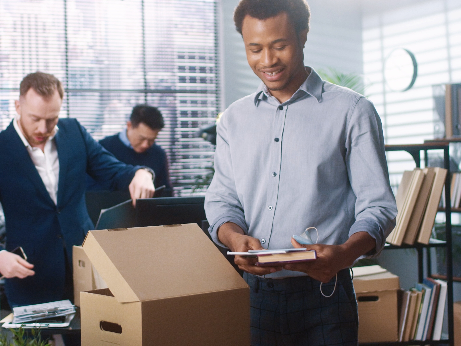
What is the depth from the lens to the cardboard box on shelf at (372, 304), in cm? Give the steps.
Edges: (375, 265), (378, 341)
True span parallel to the image plane ≈ 35.6 cm
Span in the image = √((378 − 375)² + (341 − 265)²) = 76 px
Focal length ≈ 530 px
Distance from the camera = focal length × true span ÷ span in the image = 530 × 35.6 ÷ 76 = 248.3 cm
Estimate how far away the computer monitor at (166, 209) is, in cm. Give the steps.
Edges: (136, 213), (204, 209)
True span parallel to the image plane ≈ 24.6 cm
Span in the image = √((204 − 136)² + (213 − 209)²) = 68 px
Distance from the camera = focal length × true span ÷ span in the image = 530 × 24.6 ÷ 68 = 191.7 cm
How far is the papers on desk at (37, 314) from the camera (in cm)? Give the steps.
Edges: (0, 322), (75, 312)
True span parallel to the image plane ≈ 28.1 cm
Span in the image = √((75 − 0)² + (322 − 312)²) = 76 px
Distance from the camera = focal length × true span ÷ span in the image = 530 × 28.1 ÷ 76 = 196.0 cm
